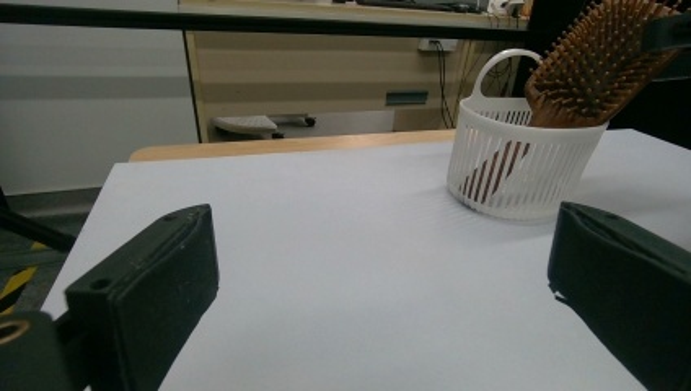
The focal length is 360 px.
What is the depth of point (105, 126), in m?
1.226
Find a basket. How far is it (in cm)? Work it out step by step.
Position in the image: (522, 160)
Edge pixels: (460, 109), (583, 170)
Span in the image = √((583 - 460)² + (170 - 109)²) = 137 px
Physical span ≈ 12.6 cm
Distance from the camera = focal length · physical span / span in the image = 360 · 12.6 / 137 = 33.1 cm
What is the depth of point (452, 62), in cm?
157.0
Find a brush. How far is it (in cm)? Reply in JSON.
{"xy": [598, 62], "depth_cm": 30.4}
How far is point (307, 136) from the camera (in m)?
2.070
